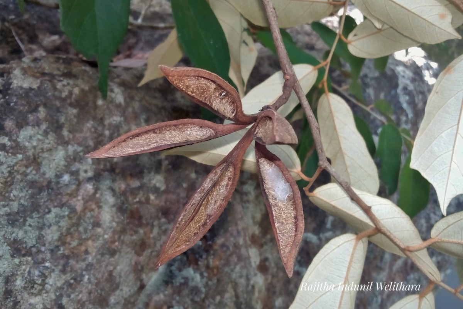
check: width of the cluster of seed pods < 50mm?

No.

Check the length of the pale underside of leaf at (x=227, y=144). I need it in mm. A rough figure will do.

About 73mm.

Estimate the physical length of the dried seed pod at (x=164, y=137) from the picture. I need it in mm. A rough figure will do.

About 67mm.

Find the real distance, not the image one, between the cluster of seed pods at (x=224, y=169) and the dried seed pod at (x=164, y=137). I need it in mm. A rough figure will do.

About 30mm.

